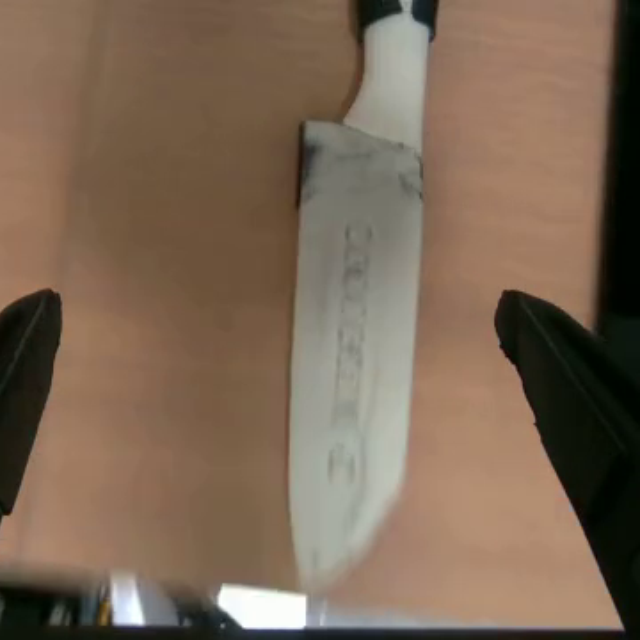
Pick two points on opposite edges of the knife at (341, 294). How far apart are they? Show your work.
Actual span ~ 4.7 cm
Endpoints: (295, 292), (416, 299)
Span in pixels = sqrt((416 - 295)**2 + (299 - 292)**2) = 121 px
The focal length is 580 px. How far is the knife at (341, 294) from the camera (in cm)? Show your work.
Depth = focal length * actual span / span in pixels = 580 * 4.7 / 121 = 22.5 cm
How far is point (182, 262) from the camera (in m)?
0.237
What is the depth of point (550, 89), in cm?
25.1
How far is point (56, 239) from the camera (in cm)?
23.7
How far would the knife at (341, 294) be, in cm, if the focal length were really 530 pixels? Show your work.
Depth = focal length * actual span / span in pixels = 530 * 4.7 / 121 = 20.6 cm
